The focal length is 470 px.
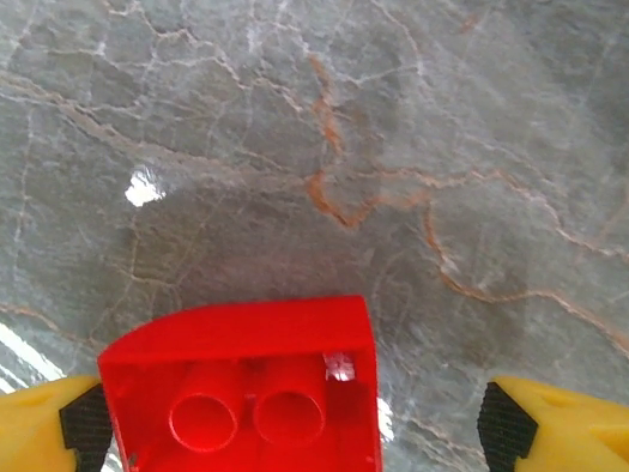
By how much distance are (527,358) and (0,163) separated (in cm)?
12.0

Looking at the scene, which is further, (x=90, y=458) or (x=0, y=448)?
(x=90, y=458)

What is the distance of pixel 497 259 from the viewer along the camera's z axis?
98 millimetres

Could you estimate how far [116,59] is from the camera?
8.7 centimetres

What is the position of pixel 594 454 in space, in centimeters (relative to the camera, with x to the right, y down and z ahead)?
(3.7, 2.9, 6.4)

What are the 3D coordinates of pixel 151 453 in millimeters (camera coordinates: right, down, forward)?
(-32, 42, 90)

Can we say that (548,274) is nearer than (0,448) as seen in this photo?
No

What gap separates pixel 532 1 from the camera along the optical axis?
8.4cm

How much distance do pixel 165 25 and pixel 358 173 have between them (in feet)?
0.152

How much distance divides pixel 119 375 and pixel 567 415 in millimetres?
74

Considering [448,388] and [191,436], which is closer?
[191,436]

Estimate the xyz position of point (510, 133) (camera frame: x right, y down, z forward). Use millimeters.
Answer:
(38, -20, 91)

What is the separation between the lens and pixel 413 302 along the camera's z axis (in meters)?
0.101

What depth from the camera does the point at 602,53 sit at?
0.283 ft

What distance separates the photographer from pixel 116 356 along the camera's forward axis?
0.080m

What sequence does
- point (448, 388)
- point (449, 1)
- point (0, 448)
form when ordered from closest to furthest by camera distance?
point (0, 448), point (449, 1), point (448, 388)

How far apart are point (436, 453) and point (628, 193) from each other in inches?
2.77

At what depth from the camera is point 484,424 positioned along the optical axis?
0.094 meters

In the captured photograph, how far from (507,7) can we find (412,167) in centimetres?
3.3

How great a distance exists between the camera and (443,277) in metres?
0.099

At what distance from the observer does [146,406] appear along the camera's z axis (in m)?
0.088

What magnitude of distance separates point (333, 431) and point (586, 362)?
2.29 inches

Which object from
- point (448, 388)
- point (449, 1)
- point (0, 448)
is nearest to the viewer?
point (0, 448)
